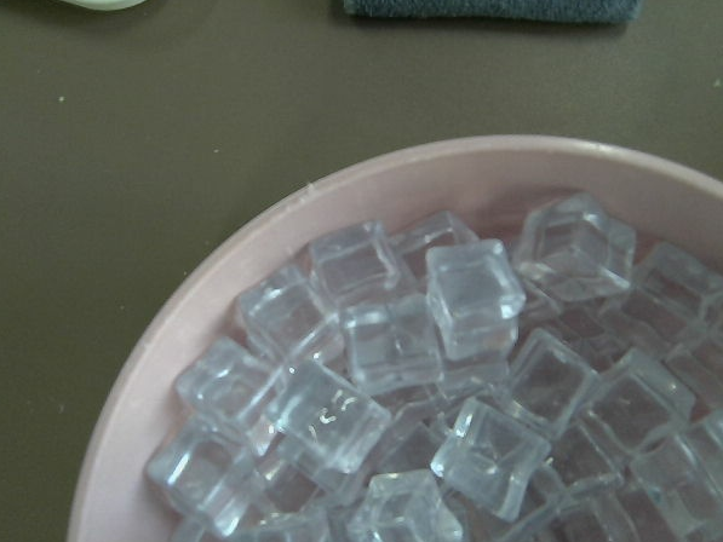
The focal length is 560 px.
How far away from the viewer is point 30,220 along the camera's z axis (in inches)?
9.54

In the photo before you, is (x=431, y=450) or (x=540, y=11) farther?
(x=540, y=11)

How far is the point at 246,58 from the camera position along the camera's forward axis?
0.246m

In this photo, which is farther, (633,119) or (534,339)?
(633,119)

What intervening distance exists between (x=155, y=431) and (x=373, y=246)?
78mm

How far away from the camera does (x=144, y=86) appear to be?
247mm

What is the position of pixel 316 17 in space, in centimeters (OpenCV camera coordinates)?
(-2.0, -11.1, 24.7)

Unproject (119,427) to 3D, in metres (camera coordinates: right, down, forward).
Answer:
(-0.058, 0.038, 0.133)

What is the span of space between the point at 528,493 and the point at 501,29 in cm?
18.6

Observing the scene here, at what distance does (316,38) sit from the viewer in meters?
0.245

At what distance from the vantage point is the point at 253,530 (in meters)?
0.160

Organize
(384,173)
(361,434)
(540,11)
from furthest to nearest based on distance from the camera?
(540,11)
(361,434)
(384,173)

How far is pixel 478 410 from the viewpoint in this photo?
0.158 m

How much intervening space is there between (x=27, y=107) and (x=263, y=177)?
0.113 m

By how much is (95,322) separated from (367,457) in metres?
0.139

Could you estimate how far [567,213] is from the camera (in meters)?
0.146

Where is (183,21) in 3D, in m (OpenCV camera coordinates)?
(-0.080, -0.112, 0.251)

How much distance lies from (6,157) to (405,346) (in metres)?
0.205

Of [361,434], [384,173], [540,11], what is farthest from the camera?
[540,11]

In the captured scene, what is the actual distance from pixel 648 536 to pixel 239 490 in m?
0.113

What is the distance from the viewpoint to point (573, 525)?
0.160m

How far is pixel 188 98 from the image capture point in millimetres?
245

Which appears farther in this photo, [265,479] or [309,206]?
[265,479]
